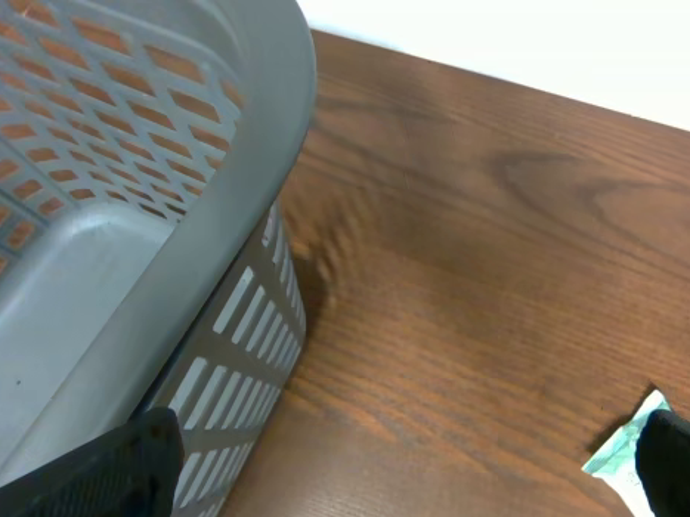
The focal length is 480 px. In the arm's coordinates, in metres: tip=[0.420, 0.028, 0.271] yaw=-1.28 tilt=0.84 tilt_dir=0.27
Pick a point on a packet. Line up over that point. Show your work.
Packet: pixel (612, 464)
Where the gripper would land: (393, 453)
Error right in the image ~ 0.155 m
Error up in the image ~ -0.006 m
Image right, in the arm's axes = (cos(yaw), sin(yaw)) = (cos(-1.28), sin(-1.28)) = (0.287, -0.958)
Image up, in the arm's axes = (-sin(yaw), cos(yaw)) = (0.958, 0.287)
Move = error right * image right + error up * image up = 0.155 * (0.287, -0.958) + (-0.006) * (0.958, 0.287) = (0.039, -0.150) m
Goal = tip + move = (0.420, 0.028) + (0.039, -0.150) = (0.459, -0.122) m
Length of the move = sqrt(0.039**2 + (-0.150)**2) = 0.155 m
Lined up before the move (within 0.02 m)? 0.155 >= 0.02, so no
